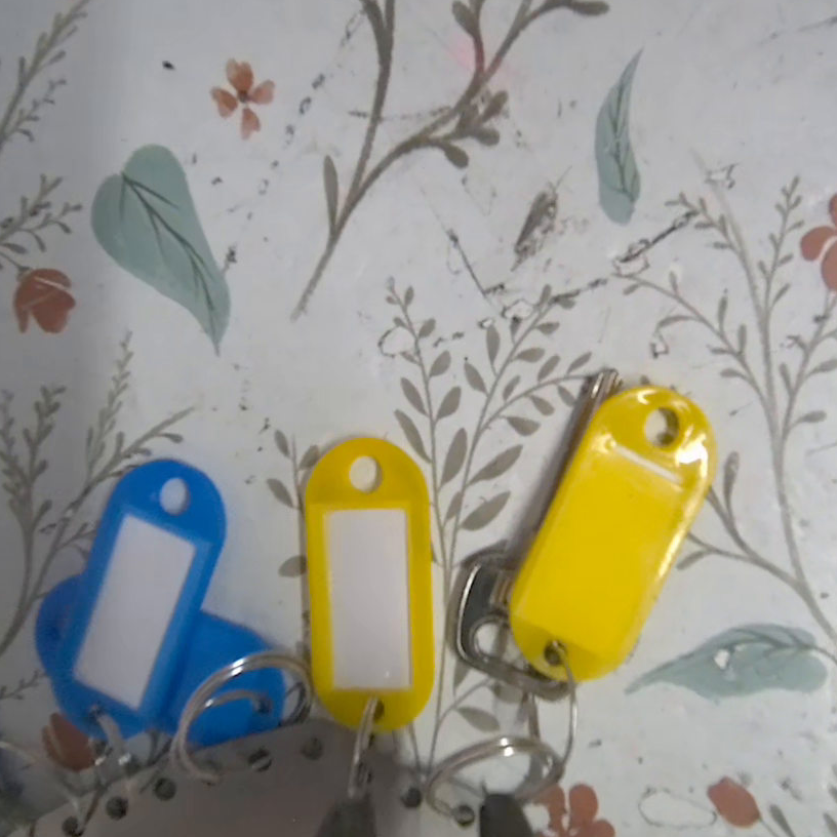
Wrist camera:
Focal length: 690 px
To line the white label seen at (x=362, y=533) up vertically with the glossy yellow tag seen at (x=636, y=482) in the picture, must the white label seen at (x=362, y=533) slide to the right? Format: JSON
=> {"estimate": "yes"}
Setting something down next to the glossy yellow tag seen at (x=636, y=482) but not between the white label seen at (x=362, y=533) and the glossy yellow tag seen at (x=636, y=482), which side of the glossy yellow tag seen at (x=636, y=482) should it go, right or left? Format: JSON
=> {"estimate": "right"}
